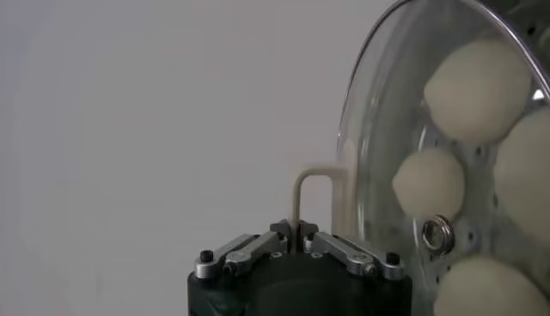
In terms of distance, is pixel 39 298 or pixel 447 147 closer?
pixel 447 147

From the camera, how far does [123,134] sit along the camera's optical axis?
47.7cm

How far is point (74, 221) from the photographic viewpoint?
0.48 metres

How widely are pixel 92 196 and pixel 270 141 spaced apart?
31.7 centimetres

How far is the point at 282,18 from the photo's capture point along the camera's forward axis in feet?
1.59

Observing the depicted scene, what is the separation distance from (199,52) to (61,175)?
1.037ft

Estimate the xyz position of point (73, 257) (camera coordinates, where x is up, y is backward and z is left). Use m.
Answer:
(-0.166, -0.475, 0.345)

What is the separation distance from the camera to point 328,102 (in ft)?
1.61

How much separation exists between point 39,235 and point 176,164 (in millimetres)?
266

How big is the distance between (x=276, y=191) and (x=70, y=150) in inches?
14.14

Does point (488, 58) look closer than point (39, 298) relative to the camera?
Yes

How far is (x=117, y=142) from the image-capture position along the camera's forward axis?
0.48 meters

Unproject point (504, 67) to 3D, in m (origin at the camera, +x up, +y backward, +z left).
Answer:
(0.069, -0.210, -0.171)

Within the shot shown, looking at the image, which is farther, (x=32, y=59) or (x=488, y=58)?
(x=32, y=59)

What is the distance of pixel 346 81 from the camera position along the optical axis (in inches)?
19.32

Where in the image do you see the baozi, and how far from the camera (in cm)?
[479, 90], 19.1 cm

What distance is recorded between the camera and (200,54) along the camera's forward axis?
47.8cm

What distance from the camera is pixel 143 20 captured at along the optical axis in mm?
474
